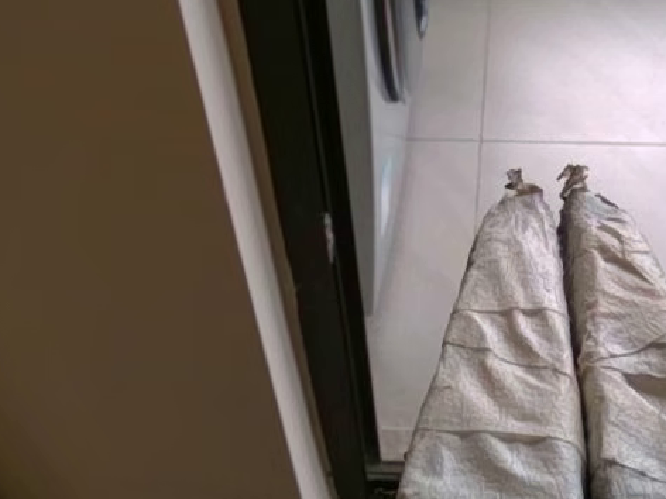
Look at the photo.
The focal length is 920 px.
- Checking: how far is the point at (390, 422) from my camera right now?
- 1.348 meters.
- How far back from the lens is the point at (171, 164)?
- 0.704 meters.
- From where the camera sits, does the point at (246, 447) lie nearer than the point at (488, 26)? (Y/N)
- Y.
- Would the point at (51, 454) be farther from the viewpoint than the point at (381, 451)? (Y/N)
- N.
